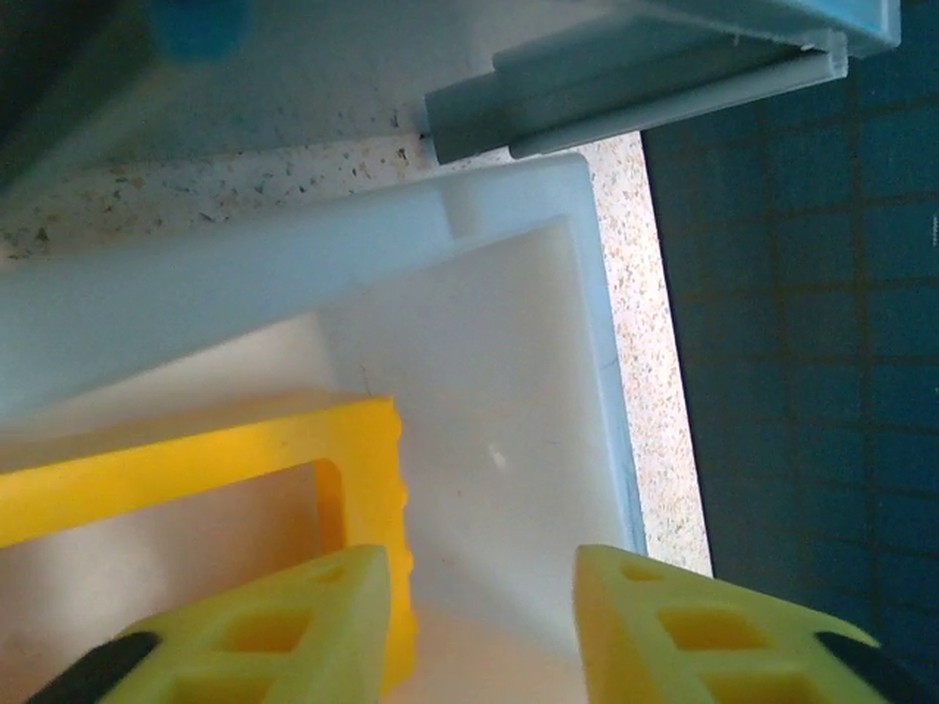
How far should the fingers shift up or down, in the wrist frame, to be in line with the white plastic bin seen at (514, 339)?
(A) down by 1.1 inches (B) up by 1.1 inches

B

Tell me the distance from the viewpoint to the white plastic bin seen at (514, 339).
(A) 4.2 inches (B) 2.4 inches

A

